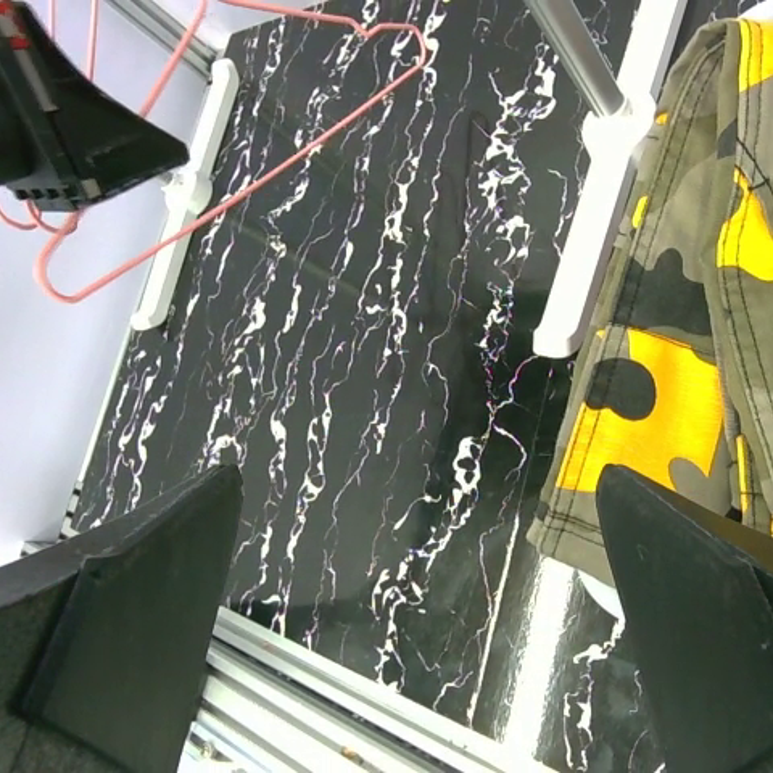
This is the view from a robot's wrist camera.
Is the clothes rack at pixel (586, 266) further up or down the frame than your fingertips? up
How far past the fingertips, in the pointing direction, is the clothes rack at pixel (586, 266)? 28.6 centimetres
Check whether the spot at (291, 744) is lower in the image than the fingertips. yes
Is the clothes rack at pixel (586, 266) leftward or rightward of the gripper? right
